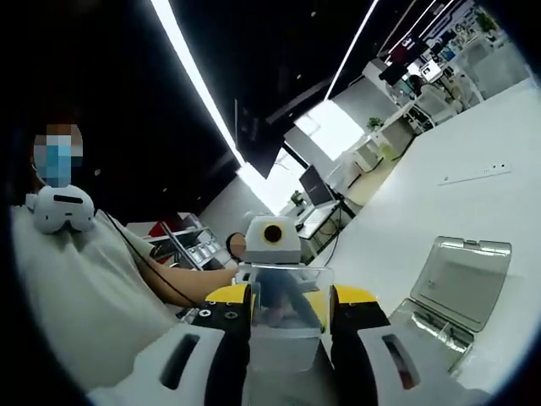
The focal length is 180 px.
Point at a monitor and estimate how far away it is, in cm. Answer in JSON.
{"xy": [318, 192], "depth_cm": 104.6}
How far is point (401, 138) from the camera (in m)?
3.20
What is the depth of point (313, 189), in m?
1.10
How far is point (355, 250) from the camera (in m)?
0.60
